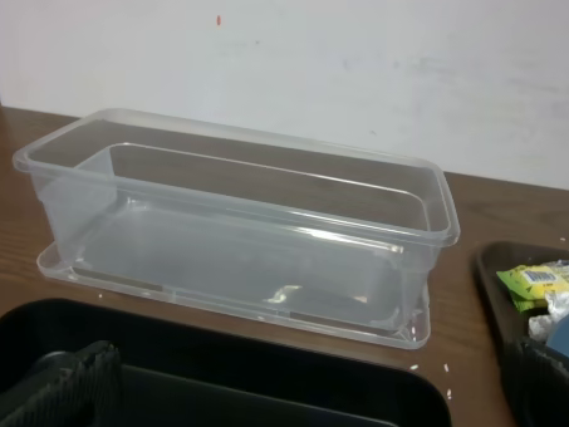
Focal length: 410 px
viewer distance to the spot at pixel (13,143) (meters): 0.56
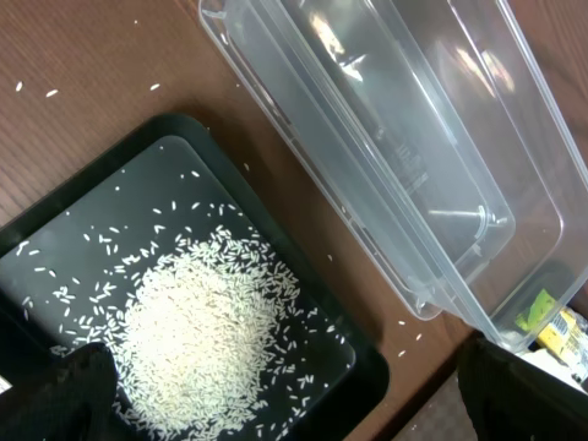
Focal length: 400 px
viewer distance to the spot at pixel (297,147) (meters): 0.31
